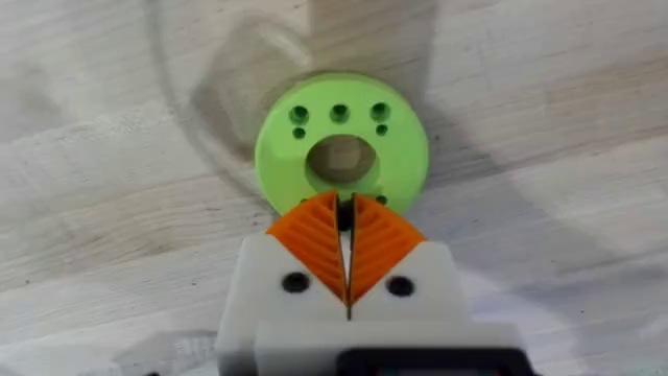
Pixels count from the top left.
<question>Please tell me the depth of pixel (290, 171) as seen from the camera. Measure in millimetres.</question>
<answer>194 mm</answer>
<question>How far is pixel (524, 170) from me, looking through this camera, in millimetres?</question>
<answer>220 mm</answer>
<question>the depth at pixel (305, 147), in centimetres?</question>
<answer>19 cm</answer>
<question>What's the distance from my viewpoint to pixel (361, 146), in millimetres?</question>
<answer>208 mm</answer>
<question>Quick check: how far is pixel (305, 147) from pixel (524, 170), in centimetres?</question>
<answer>13 cm</answer>
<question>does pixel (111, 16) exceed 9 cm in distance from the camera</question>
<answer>Yep</answer>
